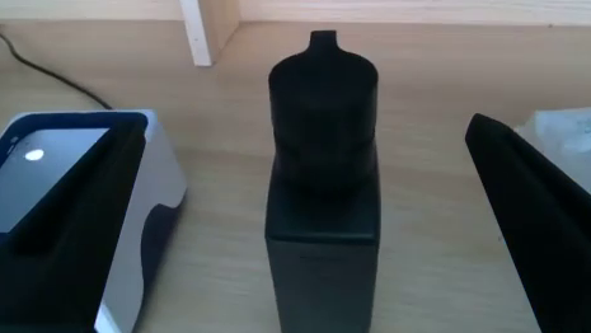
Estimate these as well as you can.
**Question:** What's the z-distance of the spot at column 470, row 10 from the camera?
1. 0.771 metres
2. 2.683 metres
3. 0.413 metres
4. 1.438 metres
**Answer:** 3

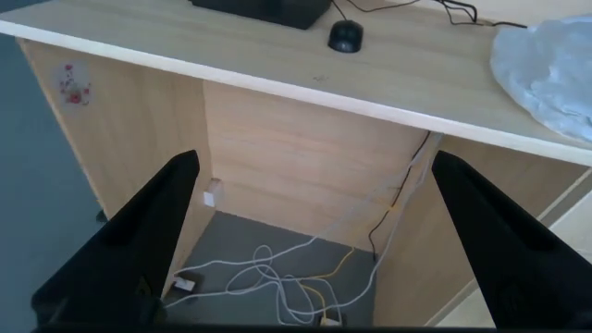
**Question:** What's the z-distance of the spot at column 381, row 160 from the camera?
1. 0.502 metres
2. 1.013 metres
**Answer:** 2

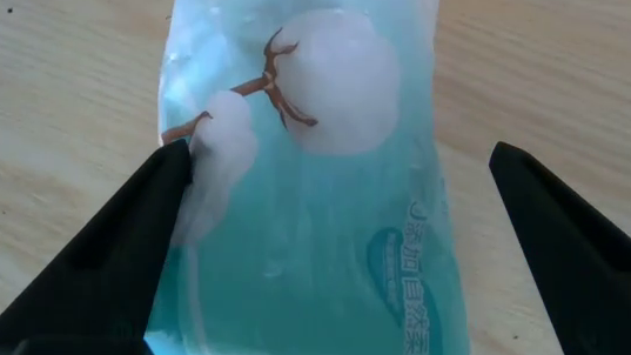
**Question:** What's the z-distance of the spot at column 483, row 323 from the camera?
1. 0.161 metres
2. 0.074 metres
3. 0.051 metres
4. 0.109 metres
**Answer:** 1

